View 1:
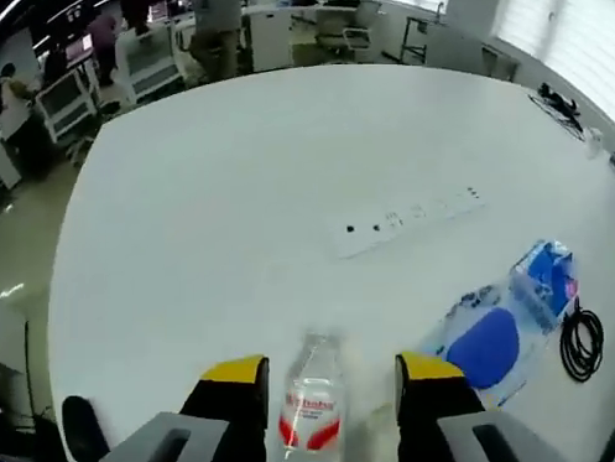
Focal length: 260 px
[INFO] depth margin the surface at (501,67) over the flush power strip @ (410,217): 104.4cm
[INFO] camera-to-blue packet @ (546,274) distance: 24.6cm
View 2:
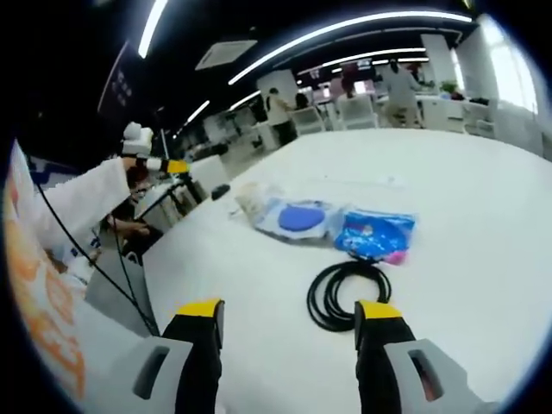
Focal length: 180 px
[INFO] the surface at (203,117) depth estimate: 431.4cm
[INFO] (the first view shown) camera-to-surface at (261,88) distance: 57.0cm
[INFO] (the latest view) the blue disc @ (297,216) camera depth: 40.0cm
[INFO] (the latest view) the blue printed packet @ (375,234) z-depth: 28.4cm
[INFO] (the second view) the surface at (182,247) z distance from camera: 49.9cm
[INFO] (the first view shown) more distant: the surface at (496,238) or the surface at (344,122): the surface at (344,122)
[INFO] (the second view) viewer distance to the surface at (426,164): 40.5cm
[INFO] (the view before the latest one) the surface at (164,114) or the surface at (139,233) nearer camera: the surface at (139,233)
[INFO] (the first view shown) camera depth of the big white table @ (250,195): 35.4cm
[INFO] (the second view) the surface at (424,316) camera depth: 15.1cm
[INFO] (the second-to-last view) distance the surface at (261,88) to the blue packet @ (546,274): 68.6cm
